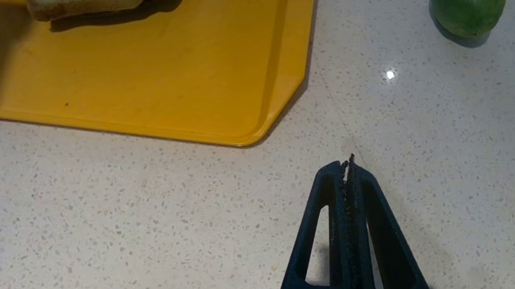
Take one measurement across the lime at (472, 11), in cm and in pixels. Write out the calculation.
True span ~ 6.4 cm
Edges: (433, 11), (503, 11)
Apparent span = 503 - 433 = 70 px
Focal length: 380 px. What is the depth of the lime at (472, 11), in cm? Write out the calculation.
Distance from the camera = focal length * true span / apparent span = 380 * 6.4 / 70 = 34.7 cm
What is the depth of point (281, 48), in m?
0.352
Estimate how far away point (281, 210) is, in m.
0.333
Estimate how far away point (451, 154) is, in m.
0.358
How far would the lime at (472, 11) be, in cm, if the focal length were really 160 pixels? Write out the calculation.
Distance from the camera = focal length * true span / apparent span = 160 * 6.4 / 70 = 14.6 cm
